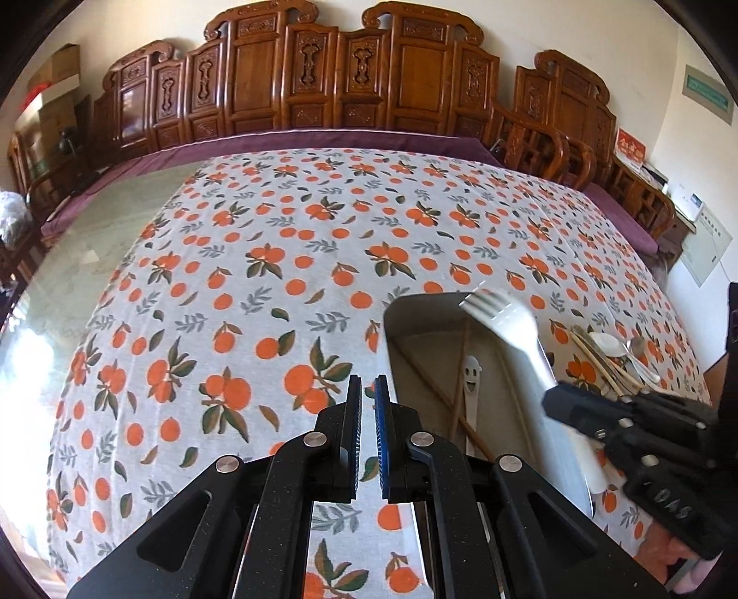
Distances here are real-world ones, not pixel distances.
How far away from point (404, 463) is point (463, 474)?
0.058ft

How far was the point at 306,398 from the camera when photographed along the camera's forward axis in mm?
208

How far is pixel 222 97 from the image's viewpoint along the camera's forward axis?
33.37 inches

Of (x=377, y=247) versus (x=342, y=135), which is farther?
(x=342, y=135)

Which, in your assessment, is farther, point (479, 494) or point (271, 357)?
point (271, 357)

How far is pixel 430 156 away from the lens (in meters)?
0.54

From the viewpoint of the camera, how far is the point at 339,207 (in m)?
0.37

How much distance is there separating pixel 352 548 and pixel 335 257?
0.909 ft

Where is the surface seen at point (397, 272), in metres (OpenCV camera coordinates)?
(0.031, -0.044, 0.301)

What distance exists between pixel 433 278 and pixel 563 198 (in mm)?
514

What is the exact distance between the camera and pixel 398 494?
0.214ft

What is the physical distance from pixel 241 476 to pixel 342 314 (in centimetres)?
20.4

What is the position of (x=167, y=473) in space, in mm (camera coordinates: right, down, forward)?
(-156, 125, 153)

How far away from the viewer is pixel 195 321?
24.2 centimetres

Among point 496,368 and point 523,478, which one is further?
point 496,368

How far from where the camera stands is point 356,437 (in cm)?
8.3

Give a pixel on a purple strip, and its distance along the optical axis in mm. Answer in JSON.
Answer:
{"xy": [322, 138], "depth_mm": 882}

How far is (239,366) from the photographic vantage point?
8.63 inches
